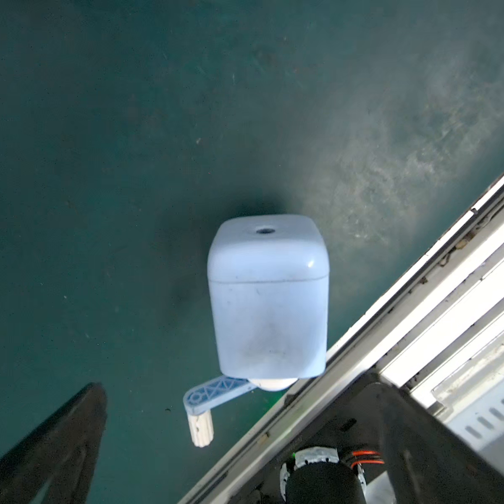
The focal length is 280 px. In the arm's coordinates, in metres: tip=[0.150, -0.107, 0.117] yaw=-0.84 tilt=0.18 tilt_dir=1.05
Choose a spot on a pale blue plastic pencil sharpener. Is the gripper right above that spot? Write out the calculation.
Pale blue plastic pencil sharpener: at (267, 300)
Where the gripper would land: (249, 350)
Error right in the image ~ 0.007 m
Error up in the image ~ 0.022 m
Image right, in the arm's axes = (cos(yaw), sin(yaw)) = (cos(-0.84), sin(-0.84)) = (0.667, -0.745)
Image up, in the arm's axes = (-sin(yaw), cos(yaw)) = (0.745, 0.667)
Move = error right * image right + error up * image up = 0.007 * (0.667, -0.745) + 0.022 * (0.745, 0.667) = (0.021, 0.009) m
Goal = tip + move = (0.150, -0.107) + (0.021, 0.009) = (0.171, -0.098) m
Length of the move = sqrt(0.021**2 + 0.009**2) = 0.023 m
Lined up (within 0.02 m)? 0.023 >= 0.02, so no
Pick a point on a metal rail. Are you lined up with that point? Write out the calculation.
Metal rail: at (496, 258)
Where the gripper would land: (249, 350)
Error right in the image ~ 0.161 m
Error up in the image ~ 0.013 m
Image right, in the arm's axes = (cos(yaw), sin(yaw)) = (cos(-0.84), sin(-0.84)) = (0.667, -0.745)
Image up, in the arm's axes = (-sin(yaw), cos(yaw)) = (0.745, 0.667)
Move = error right * image right + error up * image up = 0.161 * (0.667, -0.745) + 0.013 * (0.745, 0.667) = (0.117, -0.111) m
Goal = tip + move = (0.150, -0.107) + (0.117, -0.111) = (0.267, -0.218) m
Length of the move = sqrt(0.117**2 + (-0.111)**2) = 0.161 m
Lined up (within 0.02 m)? 0.161 >= 0.02, so no
